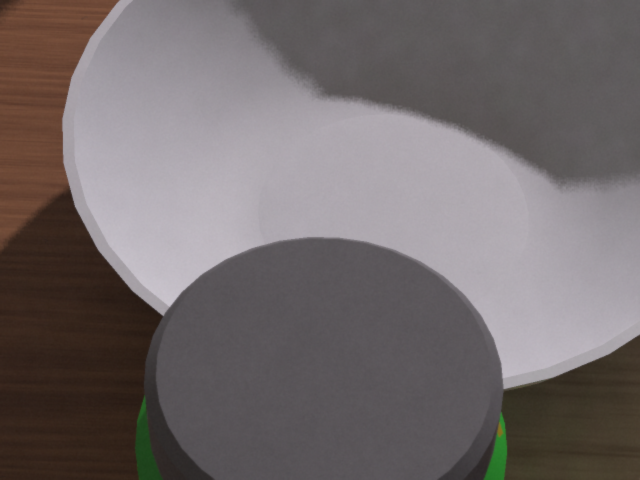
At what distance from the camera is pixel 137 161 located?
1.537 feet

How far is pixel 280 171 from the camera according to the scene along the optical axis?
49.1cm

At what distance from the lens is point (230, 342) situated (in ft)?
0.89

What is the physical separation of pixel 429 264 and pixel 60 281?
104 millimetres

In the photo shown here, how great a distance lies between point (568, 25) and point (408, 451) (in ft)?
0.88

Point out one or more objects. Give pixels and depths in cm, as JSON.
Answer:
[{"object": "bowl", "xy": [377, 150], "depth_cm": 49.7}]

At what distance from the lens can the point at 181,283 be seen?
44.4 centimetres

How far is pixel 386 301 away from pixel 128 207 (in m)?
0.19

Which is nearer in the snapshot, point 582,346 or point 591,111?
point 582,346

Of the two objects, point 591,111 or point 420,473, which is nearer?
point 420,473

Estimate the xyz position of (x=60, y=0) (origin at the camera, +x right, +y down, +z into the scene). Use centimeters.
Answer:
(-8.4, -7.8, 54.4)

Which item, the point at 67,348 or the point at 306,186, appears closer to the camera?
the point at 67,348

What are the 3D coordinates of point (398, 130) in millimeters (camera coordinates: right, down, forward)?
(24, -33, 503)

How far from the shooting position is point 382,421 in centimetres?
26.2

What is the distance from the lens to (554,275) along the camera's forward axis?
18.39 inches

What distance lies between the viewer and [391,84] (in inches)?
20.21

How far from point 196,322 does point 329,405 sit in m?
0.03

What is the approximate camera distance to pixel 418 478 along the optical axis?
0.26 metres
